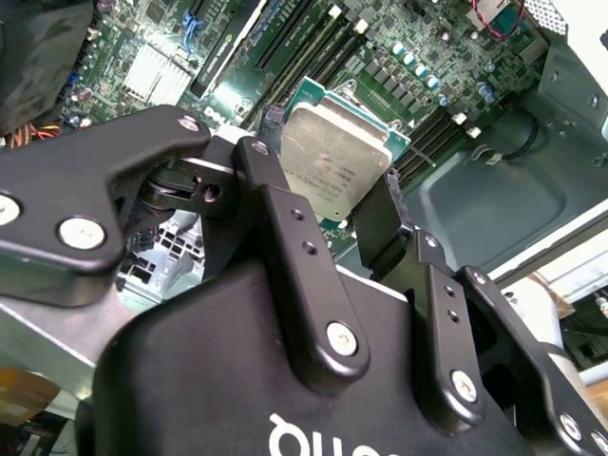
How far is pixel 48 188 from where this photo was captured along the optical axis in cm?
6.4

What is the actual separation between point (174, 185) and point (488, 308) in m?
0.098

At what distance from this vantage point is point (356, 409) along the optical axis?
0.065 meters

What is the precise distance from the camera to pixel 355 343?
0.067m

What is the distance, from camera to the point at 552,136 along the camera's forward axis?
27.0 cm

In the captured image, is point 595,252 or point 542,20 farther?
point 595,252

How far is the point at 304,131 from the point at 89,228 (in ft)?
0.294

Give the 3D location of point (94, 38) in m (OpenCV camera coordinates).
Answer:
(-0.166, -0.151, 0.299)

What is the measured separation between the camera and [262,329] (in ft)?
0.226

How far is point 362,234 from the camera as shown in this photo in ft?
0.494

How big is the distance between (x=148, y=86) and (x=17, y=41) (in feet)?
0.378

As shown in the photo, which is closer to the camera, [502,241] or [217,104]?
[502,241]

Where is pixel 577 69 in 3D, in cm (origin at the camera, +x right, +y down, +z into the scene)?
(16.4, -9.4, 22.2)

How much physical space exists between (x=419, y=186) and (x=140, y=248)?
0.877 feet

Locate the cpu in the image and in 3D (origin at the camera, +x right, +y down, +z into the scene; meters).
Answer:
(338, 152), at (0.014, -0.028, 0.142)

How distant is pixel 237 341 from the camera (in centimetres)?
6.4

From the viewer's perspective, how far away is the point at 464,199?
0.317 meters

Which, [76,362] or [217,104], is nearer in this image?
[76,362]
